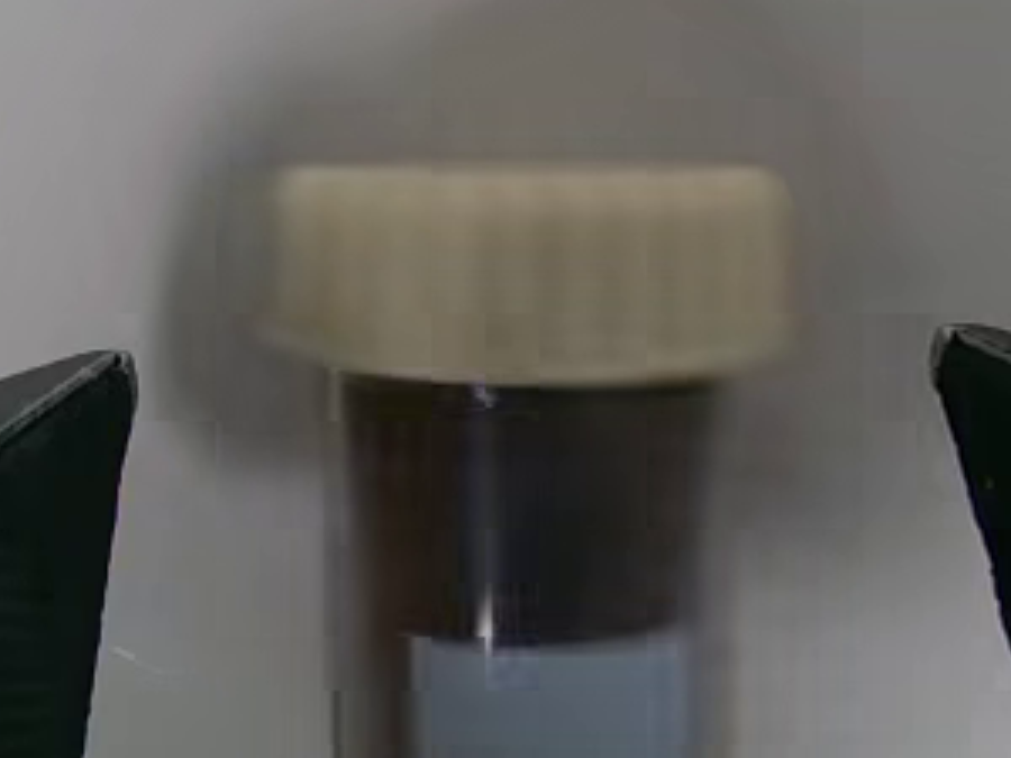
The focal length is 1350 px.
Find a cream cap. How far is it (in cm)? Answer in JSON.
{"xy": [534, 274], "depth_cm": 8.3}
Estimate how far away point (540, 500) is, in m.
0.086
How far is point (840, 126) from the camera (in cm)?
10.7
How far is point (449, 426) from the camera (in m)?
0.087
